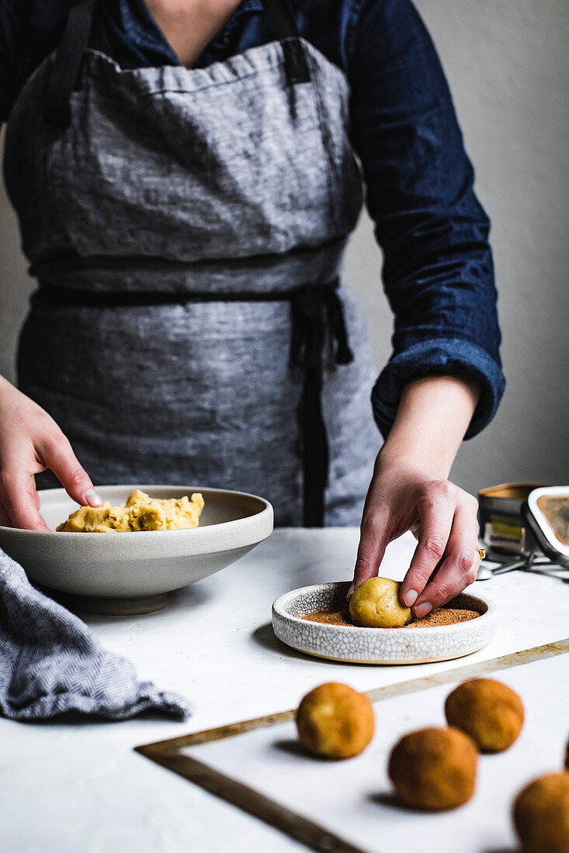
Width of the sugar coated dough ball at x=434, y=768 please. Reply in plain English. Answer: Maybe 40 mm.
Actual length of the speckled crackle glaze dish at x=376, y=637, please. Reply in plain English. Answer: 126 mm or so.
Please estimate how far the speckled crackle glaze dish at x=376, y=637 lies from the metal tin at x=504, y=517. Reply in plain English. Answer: It's about 307 mm.
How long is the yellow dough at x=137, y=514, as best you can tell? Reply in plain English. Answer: Around 94 mm long.
